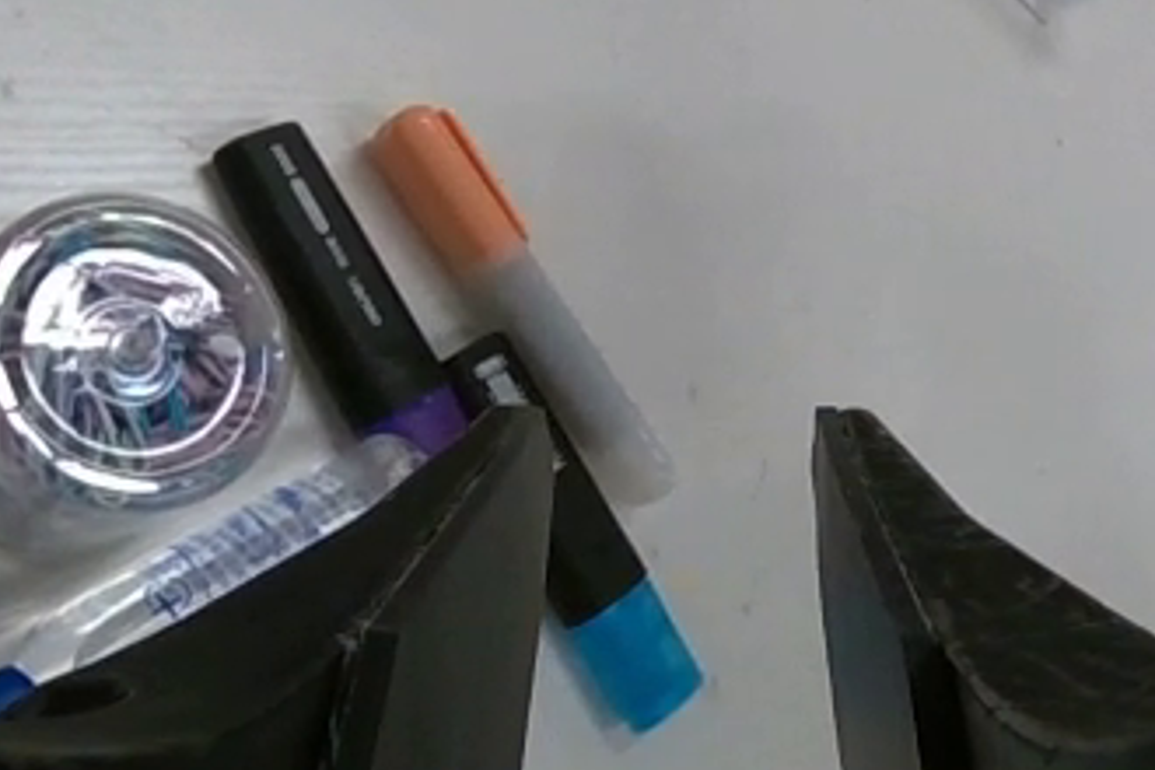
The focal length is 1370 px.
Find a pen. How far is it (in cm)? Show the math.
Position in the image: (428, 159)
Endpoints: (400, 118), (654, 499)
Span in pixels = √((654 - 400)² + (499 - 118)²) = 458 px
Actual span ≈ 11.9 cm
Depth = focal length × actual span / span in pixels = 1370 × 11.9 / 458 = 35.6 cm
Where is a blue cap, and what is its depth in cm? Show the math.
Position in the image: (638, 663)
Endpoints: (609, 608), (670, 714)
Span in pixels = √((670 - 609)² + (714 - 608)²) = 122 px
Actual span ≈ 3.1 cm
Depth = focal length × actual span / span in pixels = 1370 × 3.1 / 122 = 34.8 cm
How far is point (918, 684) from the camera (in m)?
0.075
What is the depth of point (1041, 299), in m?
0.550
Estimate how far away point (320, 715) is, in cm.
7.0
